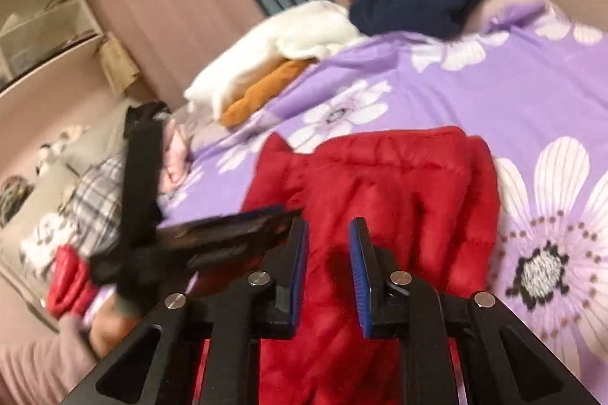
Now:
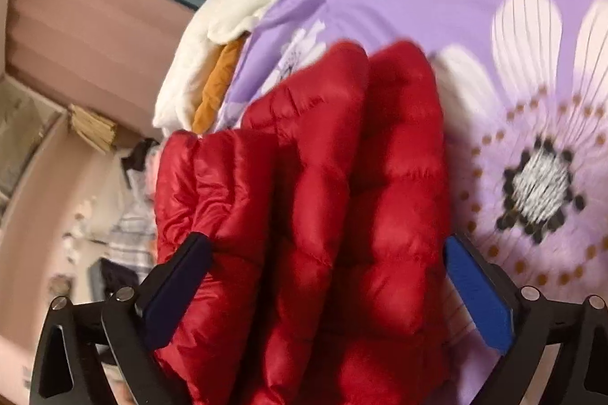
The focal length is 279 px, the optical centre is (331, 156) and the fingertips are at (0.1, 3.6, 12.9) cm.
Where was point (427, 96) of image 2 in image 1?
[492, 189]
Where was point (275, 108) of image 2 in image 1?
[381, 153]
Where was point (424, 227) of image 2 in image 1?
[477, 281]
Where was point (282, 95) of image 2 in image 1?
[388, 144]
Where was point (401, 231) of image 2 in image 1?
[465, 279]
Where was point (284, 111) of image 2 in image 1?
[389, 159]
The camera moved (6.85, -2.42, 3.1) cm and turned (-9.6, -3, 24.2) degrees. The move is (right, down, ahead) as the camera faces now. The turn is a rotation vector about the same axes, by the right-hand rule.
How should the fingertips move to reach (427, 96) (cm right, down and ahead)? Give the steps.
Match in image 1: (492, 189)
Lens distortion: too large to triangulate
Estimated depth: about 14.6 cm
Right of the camera: about 5.3 cm
Down from the camera: about -3.3 cm
From the fingertips = (right, down, depth) - fingertips = (5.3, -3.3, 14.6) - (0.1, 3.6, 12.9) = (5.2, -6.9, 1.7) cm
Between the fingers? no
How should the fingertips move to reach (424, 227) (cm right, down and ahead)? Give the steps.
Match in image 1: (477, 281)
Lens distortion: too large to triangulate
Estimated depth: about 11.0 cm
Right of the camera: about 3.9 cm
Down from the camera: about 3.0 cm
From the fingertips = (right, down, depth) - fingertips = (3.9, 3.0, 11.0) - (0.1, 3.6, 12.9) = (3.8, -0.6, -1.9) cm
Between the fingers? maybe
